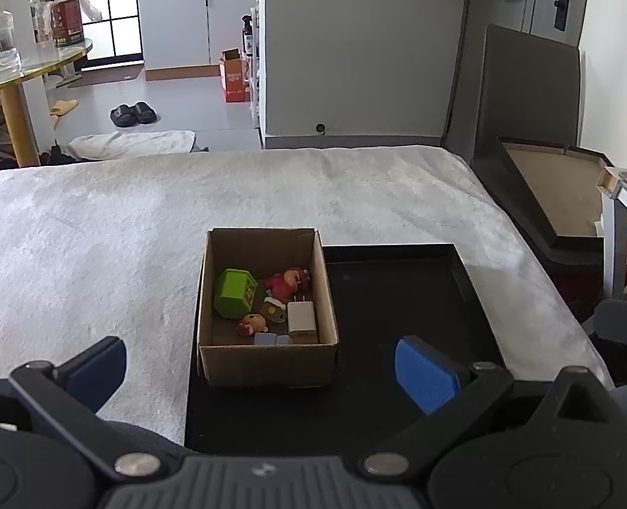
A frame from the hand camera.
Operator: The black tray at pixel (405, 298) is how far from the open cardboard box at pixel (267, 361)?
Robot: about 0.277 meters
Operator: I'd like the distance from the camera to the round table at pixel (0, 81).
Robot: about 0.756 meters
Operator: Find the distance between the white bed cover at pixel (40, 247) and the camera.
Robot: about 0.680 meters
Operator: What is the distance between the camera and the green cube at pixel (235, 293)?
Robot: about 0.551 meters
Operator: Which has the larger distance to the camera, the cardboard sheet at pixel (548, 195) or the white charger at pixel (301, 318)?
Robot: the cardboard sheet
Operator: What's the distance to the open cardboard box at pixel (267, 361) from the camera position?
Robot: about 0.457 meters
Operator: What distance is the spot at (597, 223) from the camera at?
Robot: about 0.843 meters
